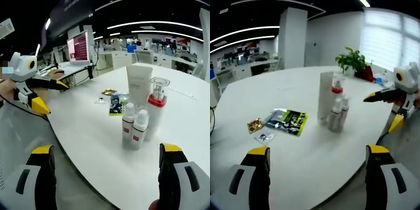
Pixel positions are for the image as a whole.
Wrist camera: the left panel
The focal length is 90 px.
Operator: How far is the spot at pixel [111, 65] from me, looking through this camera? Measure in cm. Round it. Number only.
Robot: 359
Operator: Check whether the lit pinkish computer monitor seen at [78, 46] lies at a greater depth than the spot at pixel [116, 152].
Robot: yep
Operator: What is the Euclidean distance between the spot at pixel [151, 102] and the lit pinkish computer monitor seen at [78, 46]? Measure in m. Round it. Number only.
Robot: 0.66
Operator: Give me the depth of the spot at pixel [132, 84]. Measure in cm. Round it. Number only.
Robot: 20
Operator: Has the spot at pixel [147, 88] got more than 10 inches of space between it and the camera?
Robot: nope
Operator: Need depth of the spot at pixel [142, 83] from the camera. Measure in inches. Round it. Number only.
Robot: 7
